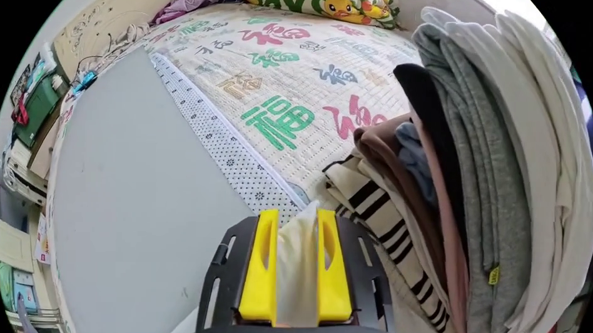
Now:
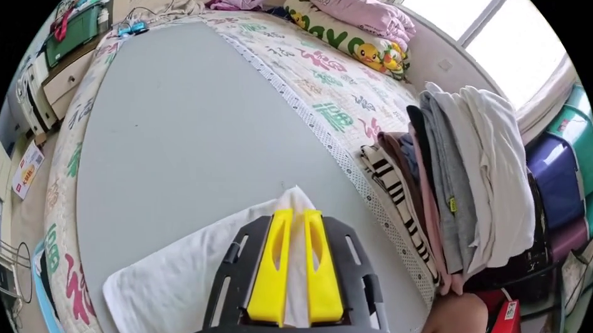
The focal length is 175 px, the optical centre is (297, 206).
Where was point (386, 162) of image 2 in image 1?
[374, 187]
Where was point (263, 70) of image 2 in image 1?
[178, 89]
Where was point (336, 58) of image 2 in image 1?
[298, 23]
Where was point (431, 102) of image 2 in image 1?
[444, 49]
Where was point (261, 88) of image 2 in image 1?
[168, 124]
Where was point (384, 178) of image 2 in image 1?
[372, 221]
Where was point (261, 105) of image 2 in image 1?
[161, 159]
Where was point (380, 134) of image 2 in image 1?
[360, 134]
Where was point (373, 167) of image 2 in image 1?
[351, 203]
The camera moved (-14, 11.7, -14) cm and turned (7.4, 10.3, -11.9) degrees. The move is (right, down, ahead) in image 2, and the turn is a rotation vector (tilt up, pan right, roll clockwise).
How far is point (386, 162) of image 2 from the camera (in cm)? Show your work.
Same point in image 1: (374, 187)
Lens distortion: too large to triangulate
Depth by eye ≈ 35.1 cm
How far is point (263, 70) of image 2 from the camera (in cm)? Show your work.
Same point in image 1: (178, 89)
Lens distortion: too large to triangulate
Depth by eye ≈ 38.4 cm
